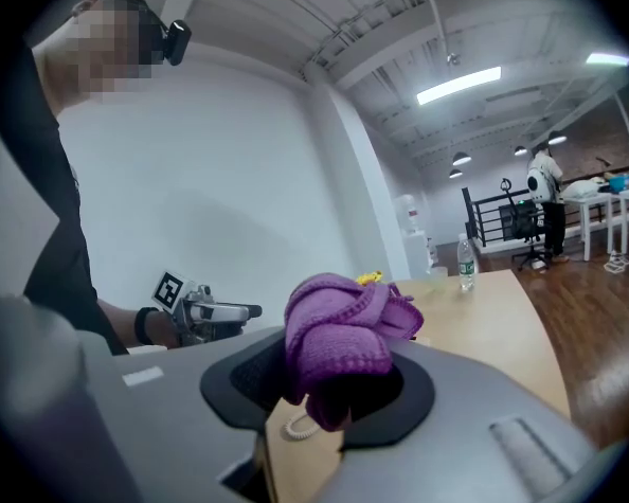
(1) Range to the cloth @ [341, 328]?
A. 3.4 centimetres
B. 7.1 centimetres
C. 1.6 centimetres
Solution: B
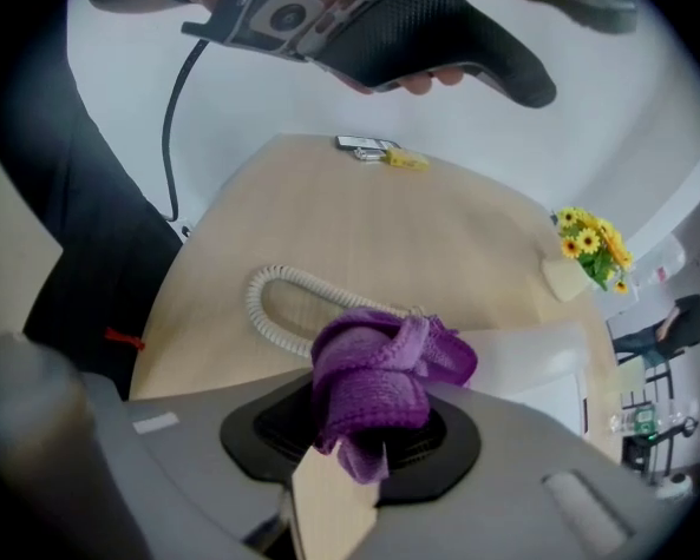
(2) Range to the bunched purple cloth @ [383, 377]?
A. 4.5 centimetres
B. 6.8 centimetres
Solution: B
